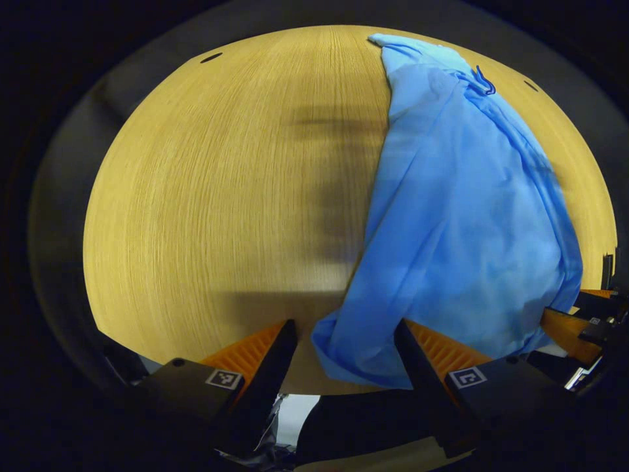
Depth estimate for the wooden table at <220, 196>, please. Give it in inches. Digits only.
6.7
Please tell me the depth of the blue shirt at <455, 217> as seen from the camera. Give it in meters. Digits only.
0.138
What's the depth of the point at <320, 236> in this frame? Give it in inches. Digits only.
6.1
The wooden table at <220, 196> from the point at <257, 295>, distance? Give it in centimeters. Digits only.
10.0
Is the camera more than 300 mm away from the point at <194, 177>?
No
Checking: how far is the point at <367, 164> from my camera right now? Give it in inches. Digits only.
6.3
